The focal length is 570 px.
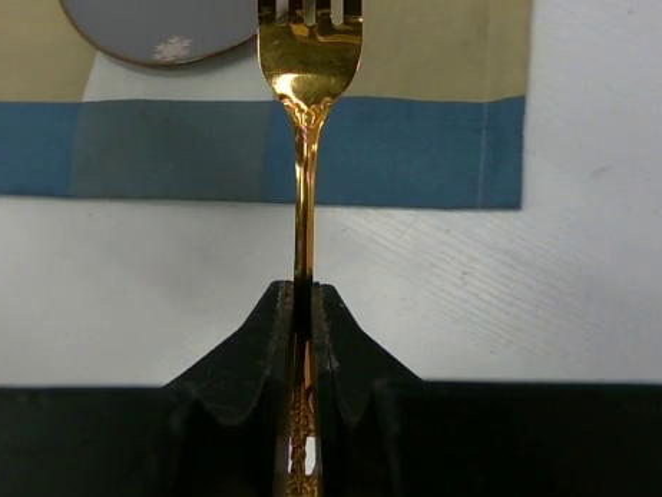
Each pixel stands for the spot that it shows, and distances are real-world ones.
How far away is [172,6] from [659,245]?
0.32 metres

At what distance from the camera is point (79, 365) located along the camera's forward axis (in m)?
0.35

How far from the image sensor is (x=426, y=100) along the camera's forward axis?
32.1cm

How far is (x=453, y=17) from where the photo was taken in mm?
325

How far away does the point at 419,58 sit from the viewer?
325 mm

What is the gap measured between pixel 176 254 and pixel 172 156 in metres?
0.06

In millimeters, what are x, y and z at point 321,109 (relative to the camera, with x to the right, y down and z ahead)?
(-2, -35, 142)

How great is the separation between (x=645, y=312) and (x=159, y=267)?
0.27m

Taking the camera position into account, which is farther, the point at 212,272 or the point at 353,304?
the point at 212,272

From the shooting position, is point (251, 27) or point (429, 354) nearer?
point (429, 354)

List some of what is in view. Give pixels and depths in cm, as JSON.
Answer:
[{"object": "gold fork", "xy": [307, 62], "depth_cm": 14.0}]

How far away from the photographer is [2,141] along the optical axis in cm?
38.5

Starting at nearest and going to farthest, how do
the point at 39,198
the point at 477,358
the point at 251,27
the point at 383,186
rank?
the point at 477,358 → the point at 383,186 → the point at 251,27 → the point at 39,198

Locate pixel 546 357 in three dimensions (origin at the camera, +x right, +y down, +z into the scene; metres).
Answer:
(0.108, 0.054, 0.293)

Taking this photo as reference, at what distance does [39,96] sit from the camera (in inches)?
15.05

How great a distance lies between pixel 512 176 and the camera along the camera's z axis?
30.7 cm

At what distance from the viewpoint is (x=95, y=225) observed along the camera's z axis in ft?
1.19

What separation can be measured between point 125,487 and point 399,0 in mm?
343
